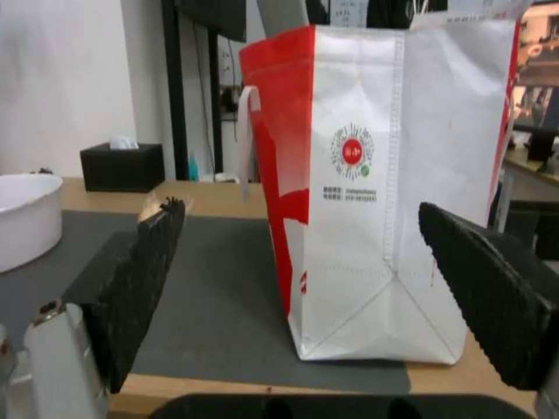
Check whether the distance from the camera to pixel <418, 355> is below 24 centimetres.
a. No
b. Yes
a. No
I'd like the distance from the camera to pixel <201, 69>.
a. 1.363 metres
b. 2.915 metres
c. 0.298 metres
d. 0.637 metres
a. 1.363 metres
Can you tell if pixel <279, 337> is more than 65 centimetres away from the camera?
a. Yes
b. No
b. No
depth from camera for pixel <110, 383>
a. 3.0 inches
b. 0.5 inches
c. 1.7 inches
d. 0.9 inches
a. 3.0 inches
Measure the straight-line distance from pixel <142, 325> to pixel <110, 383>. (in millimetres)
15 millimetres
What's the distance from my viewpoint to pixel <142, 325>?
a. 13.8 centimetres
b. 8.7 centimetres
b. 8.7 centimetres
